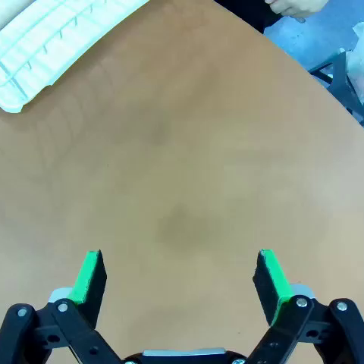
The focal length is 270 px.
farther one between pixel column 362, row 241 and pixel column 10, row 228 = pixel column 362, row 241
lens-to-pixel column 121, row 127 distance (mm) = 313
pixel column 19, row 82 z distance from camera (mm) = 291
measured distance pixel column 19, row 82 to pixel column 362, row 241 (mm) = 529
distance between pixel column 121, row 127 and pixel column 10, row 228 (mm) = 181
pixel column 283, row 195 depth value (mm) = 334
